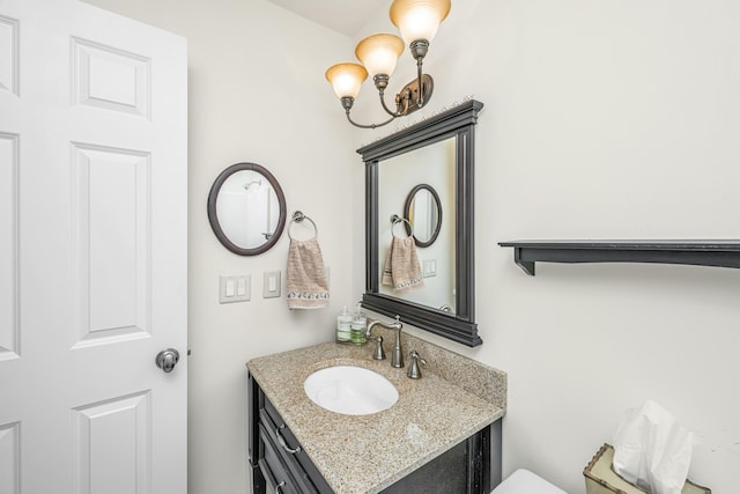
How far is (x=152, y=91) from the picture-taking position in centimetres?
106

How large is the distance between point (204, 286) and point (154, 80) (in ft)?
2.53

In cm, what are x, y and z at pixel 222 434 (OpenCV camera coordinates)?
(-65, 83, 138)

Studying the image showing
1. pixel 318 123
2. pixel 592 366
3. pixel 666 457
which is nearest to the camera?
pixel 666 457

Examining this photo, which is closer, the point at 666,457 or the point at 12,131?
the point at 666,457

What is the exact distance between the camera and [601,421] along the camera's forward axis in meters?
0.79

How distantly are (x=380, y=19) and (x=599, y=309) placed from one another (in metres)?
1.53

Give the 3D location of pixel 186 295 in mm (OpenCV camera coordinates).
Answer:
(-672, 178, 1149)

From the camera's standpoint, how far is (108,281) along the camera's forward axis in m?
1.01

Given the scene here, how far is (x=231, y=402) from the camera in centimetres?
139

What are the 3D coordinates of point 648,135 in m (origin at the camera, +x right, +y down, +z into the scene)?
(0.64, -0.25, 0.72)

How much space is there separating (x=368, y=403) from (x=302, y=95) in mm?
1449

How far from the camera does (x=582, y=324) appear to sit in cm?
83

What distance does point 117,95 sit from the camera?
101cm

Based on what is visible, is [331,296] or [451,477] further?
[331,296]

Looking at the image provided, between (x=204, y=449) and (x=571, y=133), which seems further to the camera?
(x=204, y=449)

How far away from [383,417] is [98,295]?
3.20 feet

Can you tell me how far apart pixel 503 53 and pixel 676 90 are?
1.63 ft

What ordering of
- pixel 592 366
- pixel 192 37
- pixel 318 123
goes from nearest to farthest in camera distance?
1. pixel 592 366
2. pixel 192 37
3. pixel 318 123

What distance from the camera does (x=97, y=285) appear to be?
1.00 meters

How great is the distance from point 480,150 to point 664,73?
1.55 ft

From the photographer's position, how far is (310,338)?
62.8 inches

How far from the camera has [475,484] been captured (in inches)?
39.9
